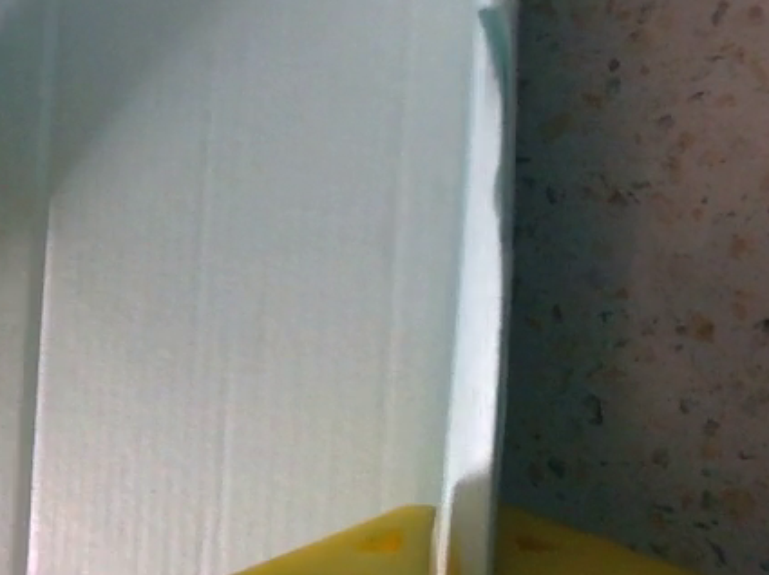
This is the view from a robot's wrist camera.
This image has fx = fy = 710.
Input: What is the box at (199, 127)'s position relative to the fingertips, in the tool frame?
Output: 4.6 cm left, 4.0 cm up and 5.9 cm forward
